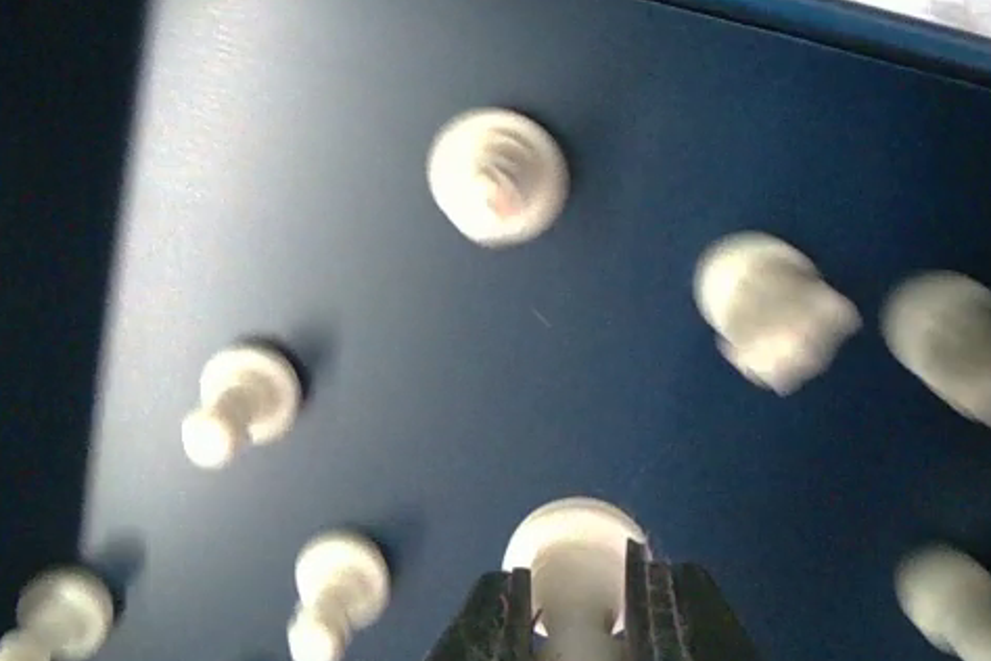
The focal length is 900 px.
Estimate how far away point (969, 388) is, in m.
0.12
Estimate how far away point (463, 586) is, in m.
0.16
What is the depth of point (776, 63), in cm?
13.8
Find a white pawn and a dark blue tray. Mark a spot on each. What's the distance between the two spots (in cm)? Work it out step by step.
White pawn: pixel (339, 567), depth ≈ 15.5 cm
Dark blue tray: pixel (93, 44), depth ≈ 13.8 cm
Gap in the image plane ≈ 9.2 cm
Depth gap = 15.5 − 13.8 = 1.7 cm
Distance = √(gap in the image plane² + depth gap²) = √(9.2² + 1.7²) = 9.4 cm
